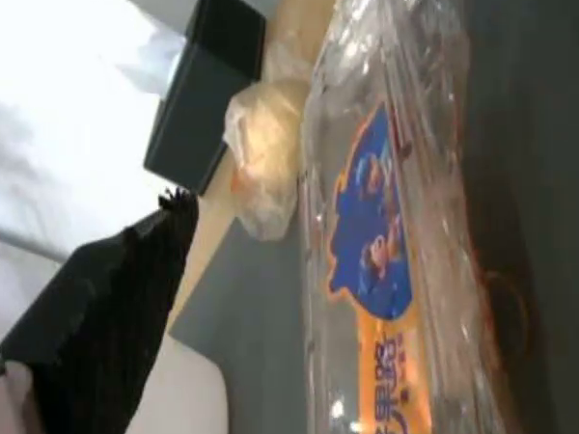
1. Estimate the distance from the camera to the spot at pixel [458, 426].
13.2 centimetres
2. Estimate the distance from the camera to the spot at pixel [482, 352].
13.8 centimetres
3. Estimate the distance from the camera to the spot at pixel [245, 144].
39.3 centimetres
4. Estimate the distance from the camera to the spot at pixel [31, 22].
76.0 centimetres
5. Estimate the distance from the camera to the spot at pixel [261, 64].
66.6 centimetres
